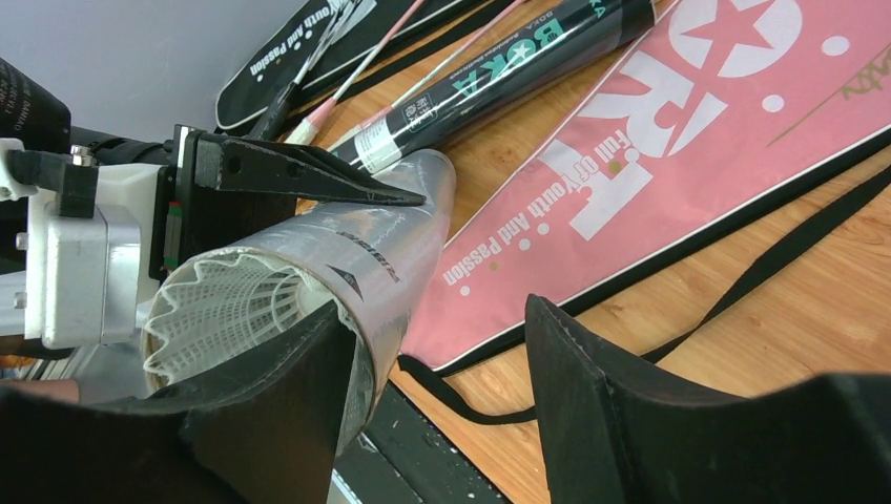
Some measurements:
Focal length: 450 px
the black tube at (585, 26) side-to-side offset: Right: 13.6 centimetres.
left/right shift for the black strap at (840, 210): Right: 32.3 centimetres.
required lateral move for the pink cover at (744, 93): Right.
